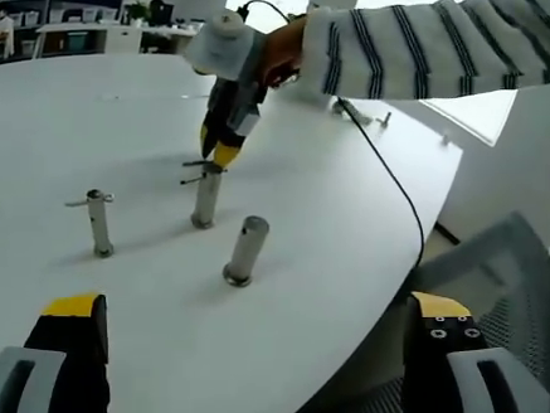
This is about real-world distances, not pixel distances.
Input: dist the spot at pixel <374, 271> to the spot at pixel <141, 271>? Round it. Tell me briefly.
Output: About 10 inches, straight-line.
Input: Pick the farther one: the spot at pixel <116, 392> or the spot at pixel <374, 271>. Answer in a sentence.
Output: The spot at pixel <374, 271>, it's more distant.
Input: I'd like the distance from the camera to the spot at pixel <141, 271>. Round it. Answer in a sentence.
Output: I'd say 8 inches.
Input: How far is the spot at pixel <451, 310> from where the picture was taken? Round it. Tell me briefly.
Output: Around 4 inches.
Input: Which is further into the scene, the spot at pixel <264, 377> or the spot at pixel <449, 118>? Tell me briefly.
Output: the spot at pixel <449, 118>
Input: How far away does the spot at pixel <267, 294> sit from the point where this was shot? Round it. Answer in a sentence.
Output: The depth is 9 inches.
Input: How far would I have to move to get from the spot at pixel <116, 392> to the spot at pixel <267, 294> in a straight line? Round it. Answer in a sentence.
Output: My estimate is 6 inches.
